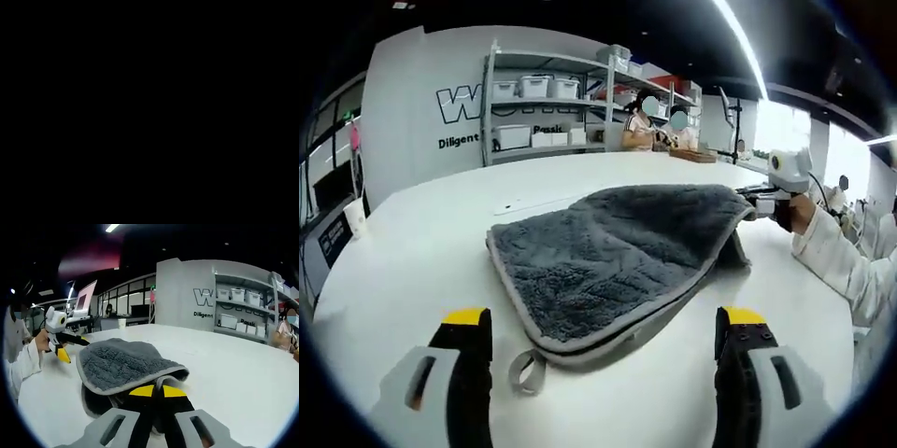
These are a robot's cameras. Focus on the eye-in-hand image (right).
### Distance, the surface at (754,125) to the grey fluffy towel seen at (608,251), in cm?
624.5 centimeters

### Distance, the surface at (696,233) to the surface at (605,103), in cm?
255.4 centimeters

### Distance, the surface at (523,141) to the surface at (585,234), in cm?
222.8 centimeters

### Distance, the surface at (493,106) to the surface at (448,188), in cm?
200.9 centimeters

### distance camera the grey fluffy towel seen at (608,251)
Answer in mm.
184 millimeters

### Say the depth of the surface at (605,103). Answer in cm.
220.0 centimeters

